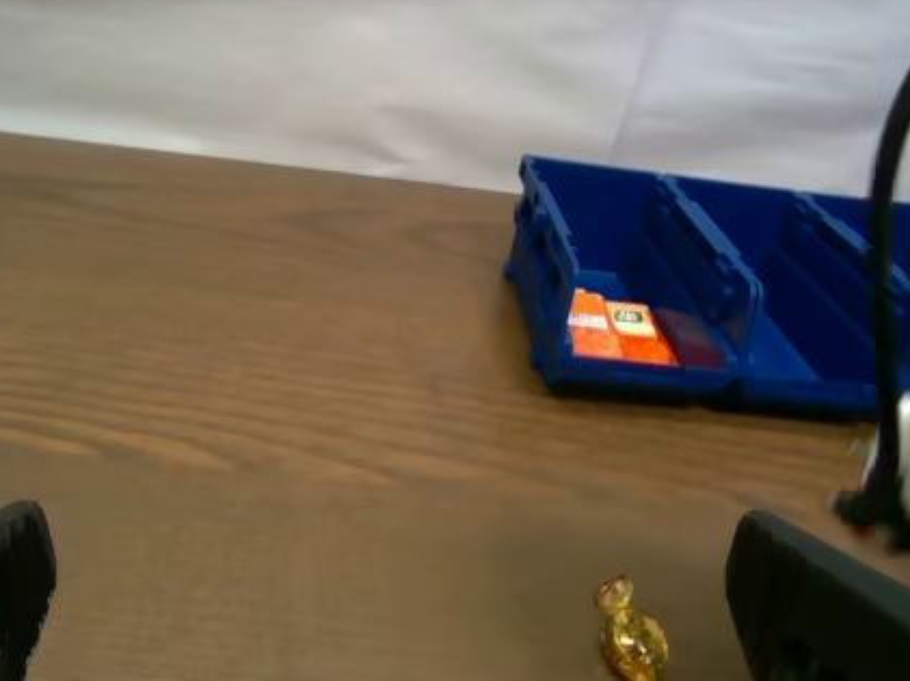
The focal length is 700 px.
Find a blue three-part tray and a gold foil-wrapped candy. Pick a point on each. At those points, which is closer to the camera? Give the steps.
Blue three-part tray: pixel (733, 256), depth: about 37.5 cm
Gold foil-wrapped candy: pixel (634, 636), depth: about 26.3 cm
Comparison: 26.3 < 37.5
Answer: gold foil-wrapped candy
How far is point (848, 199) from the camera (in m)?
0.488
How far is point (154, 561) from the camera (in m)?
0.276
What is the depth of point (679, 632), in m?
0.277
